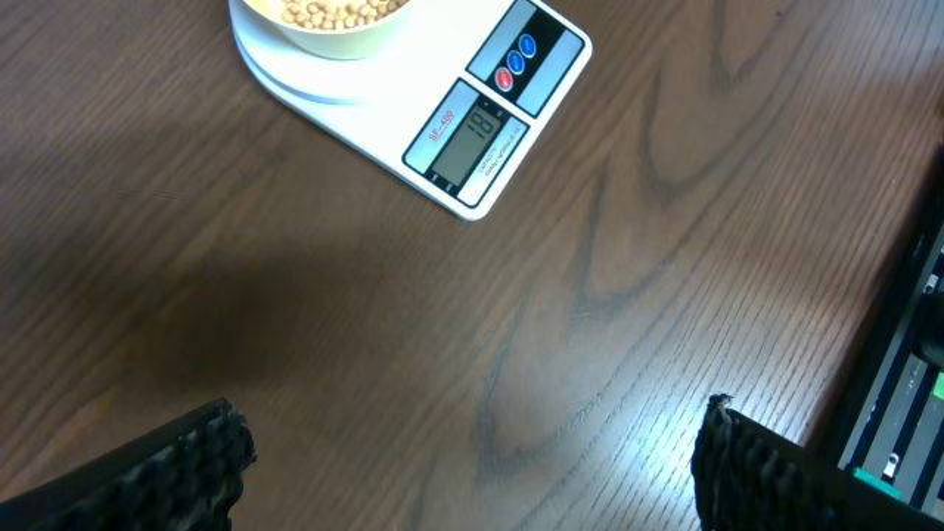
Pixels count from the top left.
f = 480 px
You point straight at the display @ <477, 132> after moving 0.1 centimeters right and 1.5 centimeters up.
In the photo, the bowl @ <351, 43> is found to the left of the gripper.
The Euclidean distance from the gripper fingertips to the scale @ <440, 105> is 24.7 centimeters.
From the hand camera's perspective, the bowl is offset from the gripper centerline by 6.7 centimeters up.
